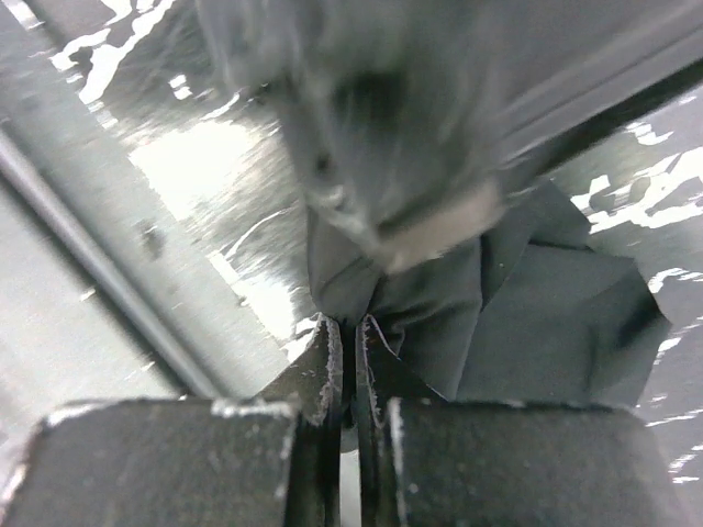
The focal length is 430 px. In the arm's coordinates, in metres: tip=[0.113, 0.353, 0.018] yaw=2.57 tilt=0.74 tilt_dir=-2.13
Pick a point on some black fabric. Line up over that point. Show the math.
Black fabric: at (525, 315)
Going straight down, the gripper lands at: (351, 319)
Gap right in the image ≈ 0.062 m
Gap up in the image ≈ 0.001 m
Image right, in the arm's axes = (cos(yaw), sin(yaw)) = (cos(2.57), sin(2.57)) = (-0.841, 0.541)
Image up, in the arm's axes = (-sin(yaw), cos(yaw)) = (-0.541, -0.841)
Move = gap right × image right + gap up × image up = 0.062 × (-0.841, 0.541) + 0.001 × (-0.541, -0.841) = (-0.053, 0.033) m
Target = tip + move = (0.113, 0.353) + (-0.053, 0.033) = (0.060, 0.386) m
Length of the move = √((-0.053)² + 0.033²) = 0.062 m
Lined up before moving (within 0.02 m)? 0.062 ≥ 0.02, so no
